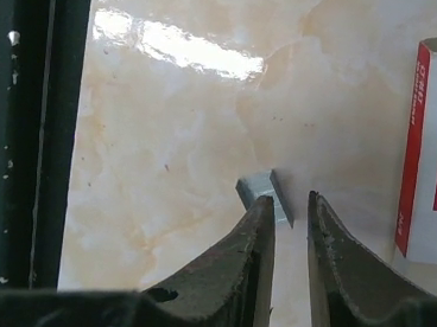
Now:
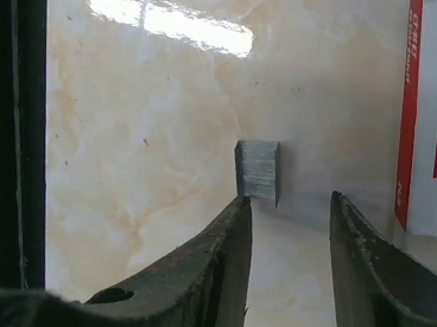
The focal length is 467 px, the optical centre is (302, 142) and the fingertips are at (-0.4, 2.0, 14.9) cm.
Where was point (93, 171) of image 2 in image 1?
[114, 192]
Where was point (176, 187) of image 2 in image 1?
[192, 211]
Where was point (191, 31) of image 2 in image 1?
[218, 69]
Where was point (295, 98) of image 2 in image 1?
[308, 133]
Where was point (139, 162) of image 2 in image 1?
[159, 186]
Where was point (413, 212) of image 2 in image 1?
[413, 241]
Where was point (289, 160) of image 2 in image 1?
[301, 189]
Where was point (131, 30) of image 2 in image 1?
[162, 65]
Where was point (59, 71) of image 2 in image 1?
[92, 99]
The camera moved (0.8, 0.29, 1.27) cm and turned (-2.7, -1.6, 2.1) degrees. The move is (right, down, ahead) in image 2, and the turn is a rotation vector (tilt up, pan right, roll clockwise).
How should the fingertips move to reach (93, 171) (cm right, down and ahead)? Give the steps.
Match in image 1: (114, 192)
Lens distortion: small
Corrected for the turn = (114, 192) rotated by (2.7, 1.6, -2.1) degrees = (131, 176)
Shift in x = 131 - 93 = 38 px
Pixels from centre = 131 - 302 = -171 px
Depth = (focal length * move right - pixels from centre * move ahead) / shift = (467 * 0.8 - (-171) * 1.27) / 38 = (373.6 - (-217.17)) / 38 = 590.77 / 38 = 15.5 cm
Right of the camera = (x - centre x) * depth / focal length = (93 - 302) * 15.5 / 467 = -6.9 cm
Down from the camera = (y - centre y) * depth / focal length = (171 - 142) * 15.5 / 467 = 1.0 cm
From the fingertips = (right, down, depth) - fingertips = (-6.9, 1.0, 15.5) - (-0.4, 2.0, 14.9) = (-6.5, -1.0, 0.6) cm
Is that point where the fingertips would close? no
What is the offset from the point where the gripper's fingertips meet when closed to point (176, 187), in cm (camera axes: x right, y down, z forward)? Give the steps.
Match in image 1: (192, 211)
Lens distortion: small
Corrected for the turn = (192, 211) rotated by (2.7, 1.6, -2.1) degrees = (208, 192)
Shift in x = 208 - 176 = 32 px
Pixels from centre = 208 - 302 = -94 px
Depth = (focal length * move right - pixels from centre * move ahead) / shift = (467 * 0.8 - (-94) * 1.27) / 32 = (373.6 - (-119.38)) / 32 = 492.98 / 32 = 15.4 cm
Right of the camera = (x - centre x) * depth / focal length = (176 - 302) * 15.4 / 467 = -4.2 cm
Down from the camera = (y - centre y) * depth / focal length = (187 - 142) * 15.4 / 467 = 1.5 cm
From the fingertips = (right, down, depth) - fingertips = (-4.2, 1.5, 15.4) - (-0.4, 2.0, 14.9) = (-3.8, -0.5, 0.5) cm
Is that point where the fingertips would close? maybe
